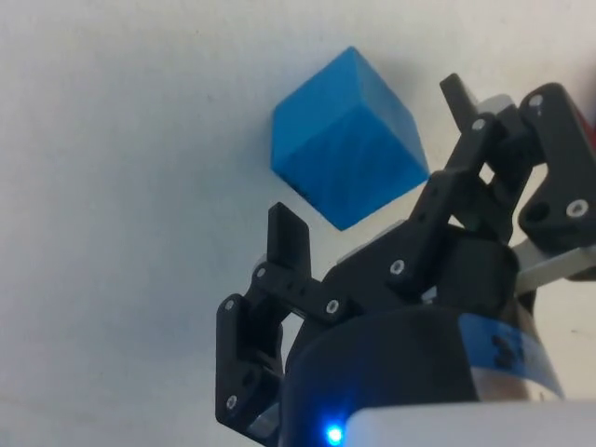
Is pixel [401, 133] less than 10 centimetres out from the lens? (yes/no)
no
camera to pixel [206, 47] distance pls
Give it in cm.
25.6 centimetres
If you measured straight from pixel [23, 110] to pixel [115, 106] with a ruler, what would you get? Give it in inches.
1.8 inches
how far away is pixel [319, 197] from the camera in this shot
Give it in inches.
9.7 inches
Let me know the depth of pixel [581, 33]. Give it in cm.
25.1 centimetres
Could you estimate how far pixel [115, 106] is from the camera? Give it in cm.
27.7 centimetres
